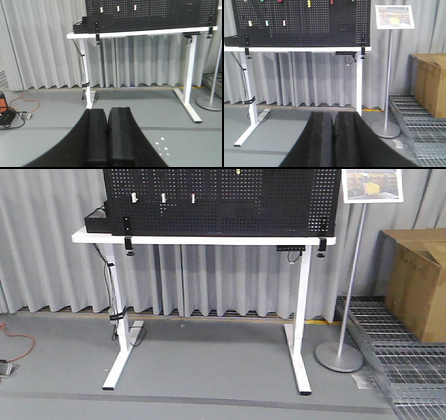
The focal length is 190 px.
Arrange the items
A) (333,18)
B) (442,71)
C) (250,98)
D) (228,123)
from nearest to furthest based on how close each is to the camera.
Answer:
(333,18)
(442,71)
(250,98)
(228,123)

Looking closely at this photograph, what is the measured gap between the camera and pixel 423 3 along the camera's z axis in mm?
1987

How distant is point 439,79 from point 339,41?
0.871 meters

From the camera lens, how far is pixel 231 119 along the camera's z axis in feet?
6.901

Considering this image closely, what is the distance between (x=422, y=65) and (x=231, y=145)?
1905 millimetres

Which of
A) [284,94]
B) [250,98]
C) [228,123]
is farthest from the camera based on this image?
[284,94]

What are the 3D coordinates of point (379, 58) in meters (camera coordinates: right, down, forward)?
(0.492, -0.279, 2.097)

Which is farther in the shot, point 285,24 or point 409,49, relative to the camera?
point 409,49

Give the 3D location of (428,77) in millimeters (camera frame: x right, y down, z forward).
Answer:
(853, -59, 1750)

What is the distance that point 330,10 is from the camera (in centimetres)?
132.4

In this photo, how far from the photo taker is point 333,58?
84.53 inches

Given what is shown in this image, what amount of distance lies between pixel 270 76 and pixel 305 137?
2.339m

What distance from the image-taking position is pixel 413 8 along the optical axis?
199.3 cm

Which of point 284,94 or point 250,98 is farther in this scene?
point 284,94

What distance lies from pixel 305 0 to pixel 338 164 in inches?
54.91

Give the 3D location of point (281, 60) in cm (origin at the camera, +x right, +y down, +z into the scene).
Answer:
(-61.8, -25.9, 217.7)

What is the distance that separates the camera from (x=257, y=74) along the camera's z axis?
2.310 metres

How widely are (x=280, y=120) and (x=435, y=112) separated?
1514 mm

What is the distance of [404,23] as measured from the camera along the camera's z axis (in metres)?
1.514

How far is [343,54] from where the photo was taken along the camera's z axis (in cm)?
138.8

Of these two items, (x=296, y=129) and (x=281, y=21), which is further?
(x=296, y=129)

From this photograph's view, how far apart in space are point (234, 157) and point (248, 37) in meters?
0.944

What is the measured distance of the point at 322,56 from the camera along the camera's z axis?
2.141 metres
